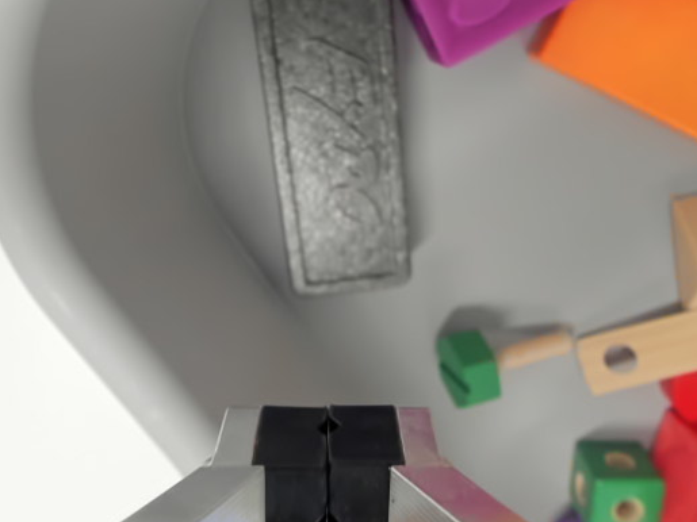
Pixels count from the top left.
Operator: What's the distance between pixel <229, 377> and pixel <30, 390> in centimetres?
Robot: Around 15.9 centimeters
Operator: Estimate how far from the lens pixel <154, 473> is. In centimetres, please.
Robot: Around 35.1 centimeters
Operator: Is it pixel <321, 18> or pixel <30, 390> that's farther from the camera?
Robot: Pixel <30, 390>
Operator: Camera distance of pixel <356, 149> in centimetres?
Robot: Around 26.6 centimeters
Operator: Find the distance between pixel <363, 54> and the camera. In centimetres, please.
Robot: Around 25.3 centimeters
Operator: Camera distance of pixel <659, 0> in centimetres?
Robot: Around 25.2 centimeters
